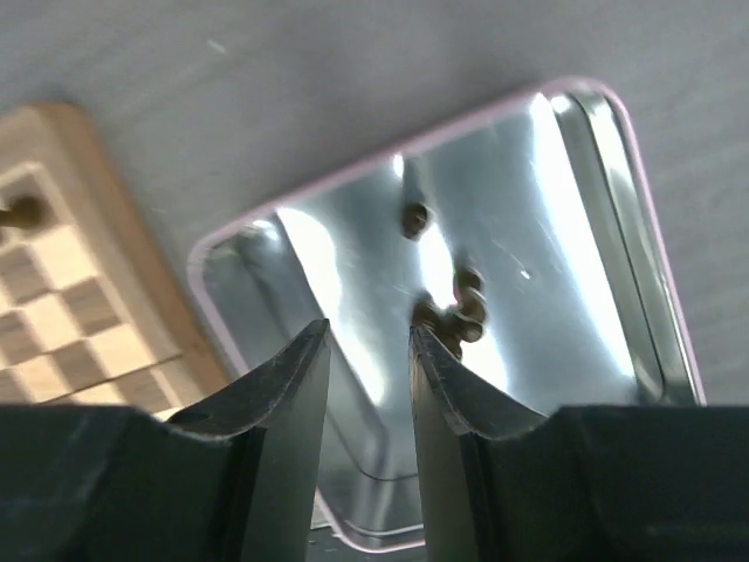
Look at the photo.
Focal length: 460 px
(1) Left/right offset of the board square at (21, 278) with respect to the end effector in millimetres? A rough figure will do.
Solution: left: 192 mm
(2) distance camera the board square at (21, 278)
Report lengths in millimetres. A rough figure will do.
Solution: about 249 mm
